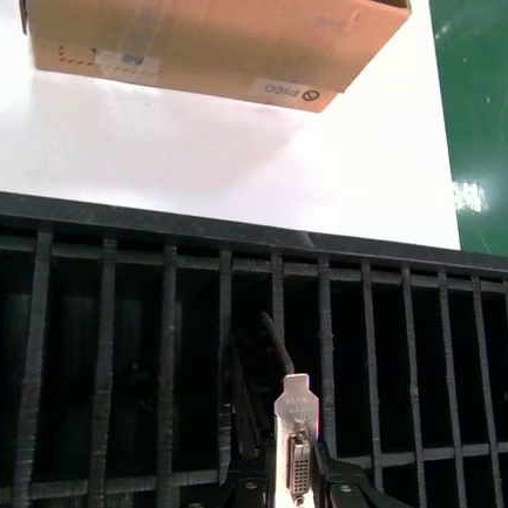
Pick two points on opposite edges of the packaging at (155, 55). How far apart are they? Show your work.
Real size ≈ 31.3 cm
Edges: (34, 55), (373, 55)
Size in pixels = 373 - 34 = 339 px
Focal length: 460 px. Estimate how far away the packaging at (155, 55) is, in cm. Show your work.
Depth = focal length × real size / size in pixels = 460 × 31.3 / 339 = 42.5 cm
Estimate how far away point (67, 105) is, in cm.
43.2
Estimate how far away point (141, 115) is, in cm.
45.7
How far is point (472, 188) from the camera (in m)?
1.665
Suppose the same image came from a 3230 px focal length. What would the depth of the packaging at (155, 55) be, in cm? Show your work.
Depth = focal length × real size / size in pixels = 3230 × 31.3 / 339 = 298.2 cm
